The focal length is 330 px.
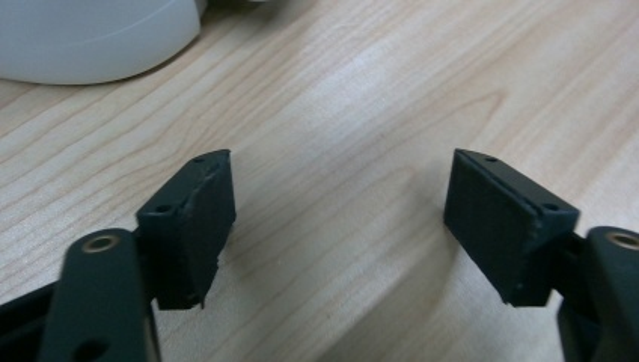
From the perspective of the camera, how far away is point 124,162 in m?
0.113

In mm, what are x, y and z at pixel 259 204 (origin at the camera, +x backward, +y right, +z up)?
(-107, -20, -8)

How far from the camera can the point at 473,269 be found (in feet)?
0.326

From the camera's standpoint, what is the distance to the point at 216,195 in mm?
80

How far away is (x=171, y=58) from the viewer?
0.131m

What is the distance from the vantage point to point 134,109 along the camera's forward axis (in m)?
0.122

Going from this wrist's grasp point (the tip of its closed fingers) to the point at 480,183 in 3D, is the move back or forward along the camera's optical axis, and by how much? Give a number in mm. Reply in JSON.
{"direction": "back", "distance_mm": 32}

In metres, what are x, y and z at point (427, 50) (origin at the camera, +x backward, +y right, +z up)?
(-0.133, 0.044, 0.053)

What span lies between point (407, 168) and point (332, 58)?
0.055 meters

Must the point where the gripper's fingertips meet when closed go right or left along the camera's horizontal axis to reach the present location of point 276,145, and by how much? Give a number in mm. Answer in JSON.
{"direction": "left", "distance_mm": 25}

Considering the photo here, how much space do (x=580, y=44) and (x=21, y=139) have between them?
0.220 metres

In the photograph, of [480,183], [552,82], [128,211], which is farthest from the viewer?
[552,82]

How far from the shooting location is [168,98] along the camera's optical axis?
123 millimetres

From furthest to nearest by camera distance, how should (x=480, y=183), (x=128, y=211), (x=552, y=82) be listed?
(x=552, y=82), (x=128, y=211), (x=480, y=183)

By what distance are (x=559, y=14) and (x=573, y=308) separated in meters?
0.137

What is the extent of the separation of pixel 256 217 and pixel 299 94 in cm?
5.0

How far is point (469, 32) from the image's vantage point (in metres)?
0.137

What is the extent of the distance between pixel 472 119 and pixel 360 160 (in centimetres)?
4.5

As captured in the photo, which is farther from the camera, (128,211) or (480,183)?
(128,211)

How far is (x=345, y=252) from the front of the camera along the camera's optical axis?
10.1 cm

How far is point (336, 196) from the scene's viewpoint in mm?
109

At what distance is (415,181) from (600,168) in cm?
6.5

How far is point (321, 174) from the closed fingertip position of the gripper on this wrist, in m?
0.010

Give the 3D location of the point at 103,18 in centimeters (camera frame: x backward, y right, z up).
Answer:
(-10.6, -7.1, 5.3)

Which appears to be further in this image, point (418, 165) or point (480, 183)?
point (418, 165)

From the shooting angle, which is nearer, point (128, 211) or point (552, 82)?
point (128, 211)

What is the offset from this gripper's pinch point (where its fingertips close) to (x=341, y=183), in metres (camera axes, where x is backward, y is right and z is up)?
(0.001, -0.003, 0.001)
